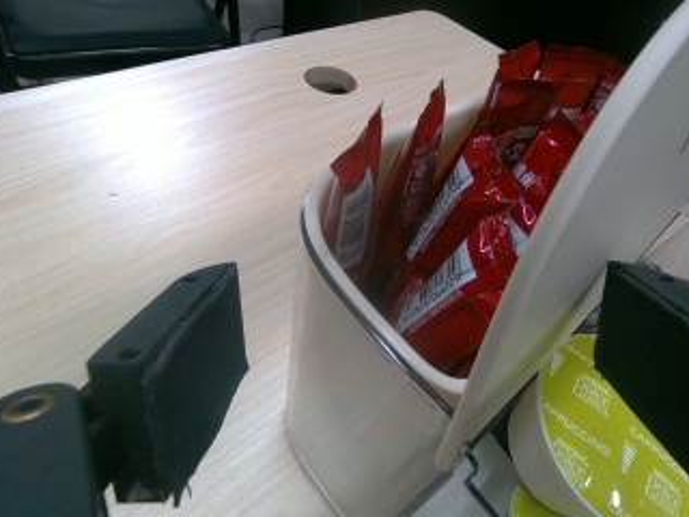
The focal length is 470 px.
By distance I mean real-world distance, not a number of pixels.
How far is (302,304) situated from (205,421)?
0.183ft

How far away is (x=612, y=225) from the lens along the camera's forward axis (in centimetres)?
7.0

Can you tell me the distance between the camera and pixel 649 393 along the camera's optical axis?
0.071 m

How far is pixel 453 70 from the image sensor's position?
1.616 feet

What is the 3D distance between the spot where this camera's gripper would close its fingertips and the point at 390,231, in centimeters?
3.9

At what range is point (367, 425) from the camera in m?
0.130

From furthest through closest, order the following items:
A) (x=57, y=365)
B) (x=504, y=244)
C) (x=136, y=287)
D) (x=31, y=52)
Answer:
(x=31, y=52) → (x=136, y=287) → (x=57, y=365) → (x=504, y=244)

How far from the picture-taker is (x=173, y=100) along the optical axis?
373 mm

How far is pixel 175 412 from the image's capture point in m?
0.071

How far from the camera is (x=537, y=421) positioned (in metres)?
0.117

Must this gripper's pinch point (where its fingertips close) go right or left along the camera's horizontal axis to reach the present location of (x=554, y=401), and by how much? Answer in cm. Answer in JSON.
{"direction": "right", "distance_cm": 3.8}

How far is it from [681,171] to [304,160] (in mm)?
285

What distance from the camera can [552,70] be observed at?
0.560 ft

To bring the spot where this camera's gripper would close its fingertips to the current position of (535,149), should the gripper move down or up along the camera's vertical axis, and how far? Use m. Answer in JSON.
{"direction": "up", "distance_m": 0.044}

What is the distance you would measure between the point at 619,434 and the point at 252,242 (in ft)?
0.734

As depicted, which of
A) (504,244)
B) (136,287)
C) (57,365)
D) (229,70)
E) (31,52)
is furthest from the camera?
(31,52)

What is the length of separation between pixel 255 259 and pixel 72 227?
10.5 cm

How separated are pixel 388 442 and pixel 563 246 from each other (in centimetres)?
8.4

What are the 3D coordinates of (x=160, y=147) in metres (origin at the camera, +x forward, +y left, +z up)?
(0.335, 0.128, 0.078)

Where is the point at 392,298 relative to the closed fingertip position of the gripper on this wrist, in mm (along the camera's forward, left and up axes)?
(39, 1, -5)

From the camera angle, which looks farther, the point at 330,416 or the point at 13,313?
the point at 13,313

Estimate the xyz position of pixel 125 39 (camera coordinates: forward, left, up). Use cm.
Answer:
(86.4, 39.3, 39.5)

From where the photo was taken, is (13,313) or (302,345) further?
(13,313)

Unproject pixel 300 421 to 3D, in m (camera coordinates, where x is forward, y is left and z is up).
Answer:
(0.185, 0.017, -0.064)

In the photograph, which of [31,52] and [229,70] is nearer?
[229,70]

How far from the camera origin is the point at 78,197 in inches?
11.57
